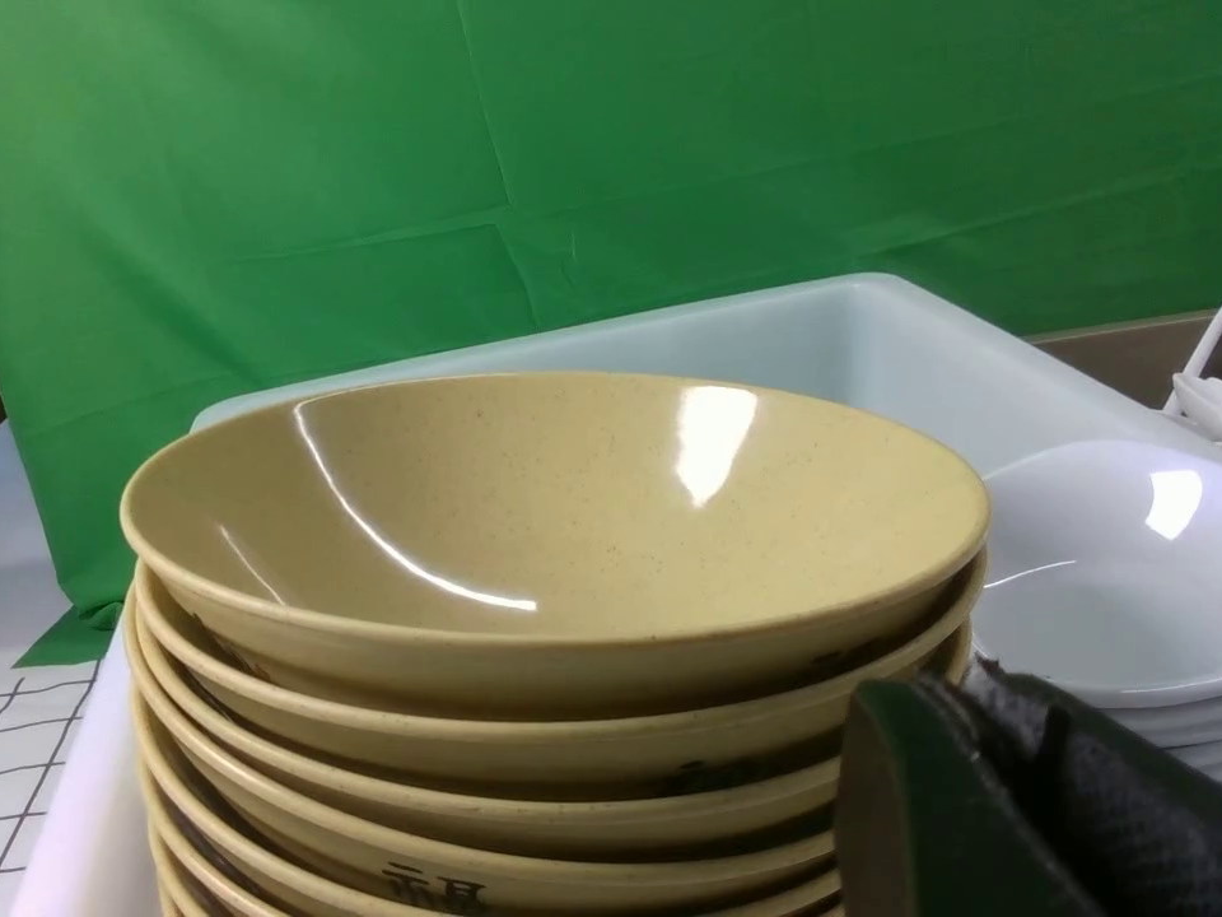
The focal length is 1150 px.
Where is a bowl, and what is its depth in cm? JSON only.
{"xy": [472, 545], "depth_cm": 36.8}
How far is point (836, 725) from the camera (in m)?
0.228
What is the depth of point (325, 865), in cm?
23.6
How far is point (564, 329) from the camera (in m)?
0.647
